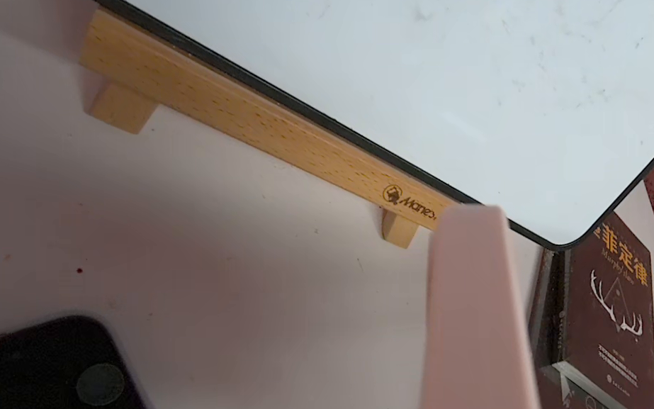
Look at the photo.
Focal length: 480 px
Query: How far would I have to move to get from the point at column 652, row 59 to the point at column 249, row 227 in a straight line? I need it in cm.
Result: Just about 24.7 centimeters.
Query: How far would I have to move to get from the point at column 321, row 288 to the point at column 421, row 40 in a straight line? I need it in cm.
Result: Just about 13.3 centimeters.
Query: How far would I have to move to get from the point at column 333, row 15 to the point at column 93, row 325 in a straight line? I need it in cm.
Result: Just about 15.5 centimeters.
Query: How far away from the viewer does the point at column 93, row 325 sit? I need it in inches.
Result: Roughly 8.4 inches.
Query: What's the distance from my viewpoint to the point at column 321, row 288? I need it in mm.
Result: Around 278 millimeters.
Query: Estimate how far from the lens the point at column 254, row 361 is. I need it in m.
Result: It's 0.243 meters away.
